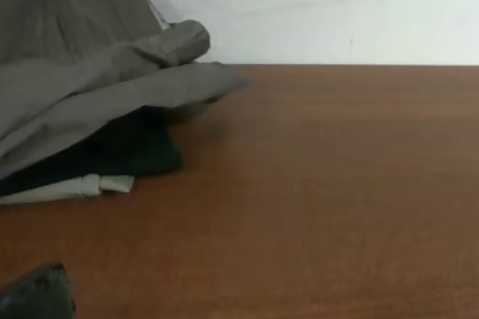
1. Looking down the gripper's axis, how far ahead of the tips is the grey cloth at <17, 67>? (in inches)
Approx. 11.7 inches.
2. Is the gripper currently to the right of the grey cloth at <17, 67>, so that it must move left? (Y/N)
Y.
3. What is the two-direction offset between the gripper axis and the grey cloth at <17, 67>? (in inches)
Left: 9.4 inches, then down: 2.3 inches.
